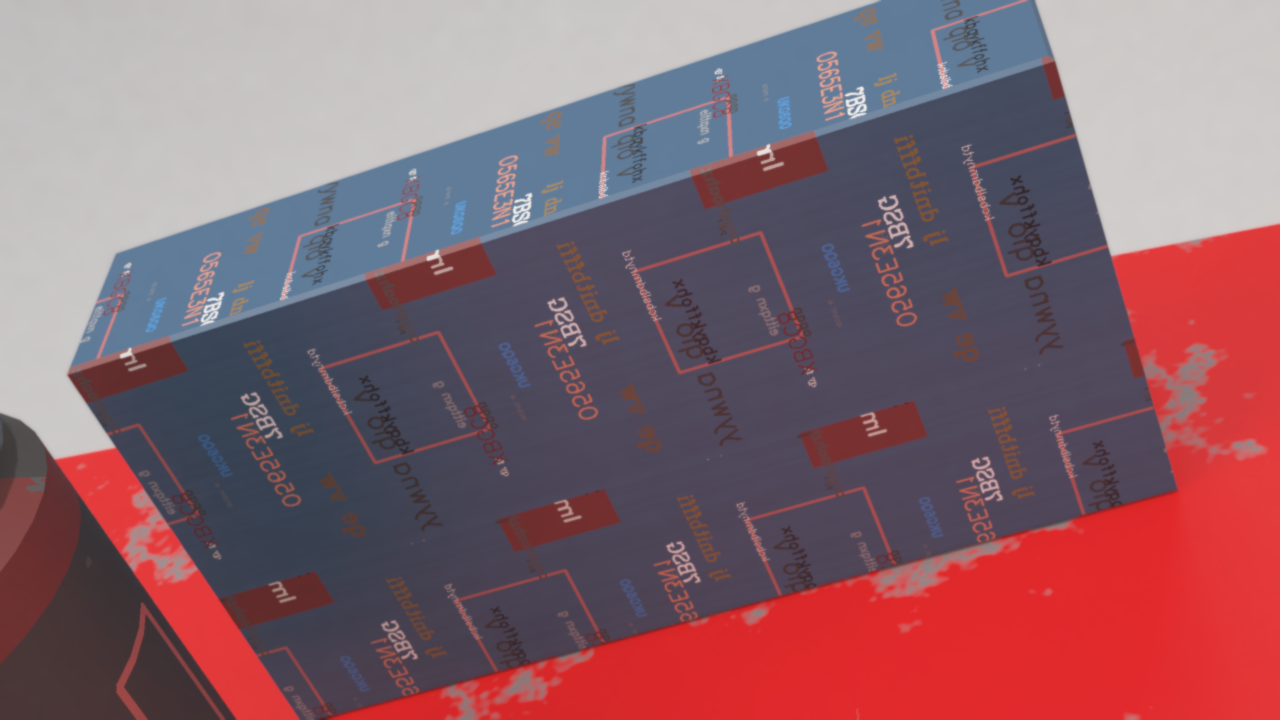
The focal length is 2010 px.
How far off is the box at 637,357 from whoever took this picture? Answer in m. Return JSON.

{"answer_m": 0.340}

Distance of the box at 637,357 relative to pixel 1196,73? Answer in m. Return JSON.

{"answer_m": 1.353}

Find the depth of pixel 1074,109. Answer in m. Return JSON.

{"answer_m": 1.621}

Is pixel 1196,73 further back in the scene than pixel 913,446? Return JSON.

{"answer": true}

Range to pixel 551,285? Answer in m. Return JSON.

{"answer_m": 0.331}

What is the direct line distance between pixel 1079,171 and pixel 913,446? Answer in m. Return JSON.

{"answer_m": 0.060}

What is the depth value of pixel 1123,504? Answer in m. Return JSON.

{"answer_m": 0.359}

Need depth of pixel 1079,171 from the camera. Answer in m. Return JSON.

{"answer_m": 0.317}

